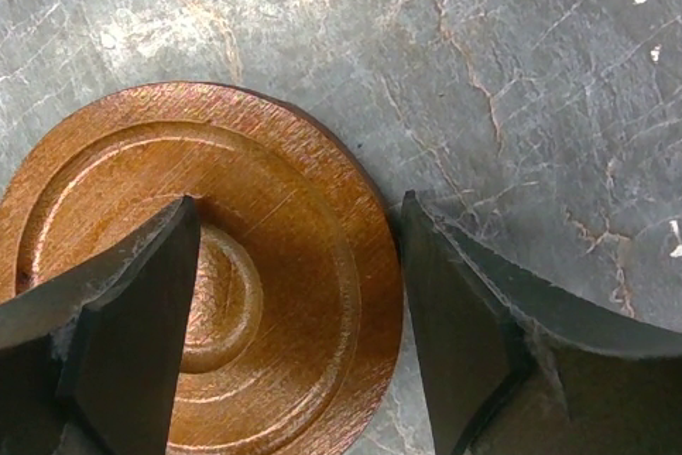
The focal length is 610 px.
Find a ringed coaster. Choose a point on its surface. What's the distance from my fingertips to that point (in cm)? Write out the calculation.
Where the fingertips would meet: at (298, 210), depth ~ 15.0 cm
Ringed coaster: at (297, 305), depth ~ 15.3 cm
Ahead = object depth - fingertip depth = 15.3 - 15.0 = 0.3 cm
Right of the fingertips ~ 0.0 cm
Down from the fingertips ~ 2.4 cm
Straight-line distance = sqrt(ahead**2 + right**2 + down**2) = sqrt(0.3**2 + 0.0**2 + 2.4**2) = 2.4 cm
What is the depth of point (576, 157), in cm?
14.7
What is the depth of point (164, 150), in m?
0.155
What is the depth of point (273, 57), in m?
0.156
